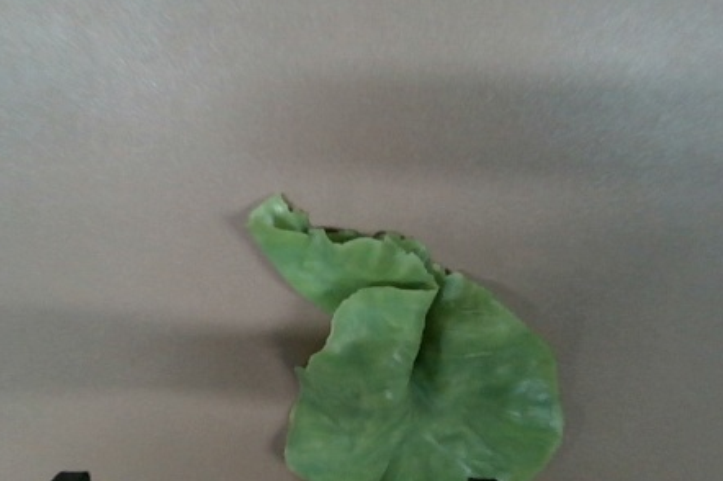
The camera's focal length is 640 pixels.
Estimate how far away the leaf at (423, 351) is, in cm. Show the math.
Physical size ≈ 8.6 cm
Opposite edges: (297, 371), (533, 335)
Size in pixels = √((533 − 297)² + (371 − 335)²) = 239 px
Depth = focal length × physical size / size in pixels = 640 × 8.6 / 239 = 23.0 cm
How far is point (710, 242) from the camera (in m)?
0.23
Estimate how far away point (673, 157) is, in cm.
22.3
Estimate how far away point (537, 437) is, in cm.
24.6
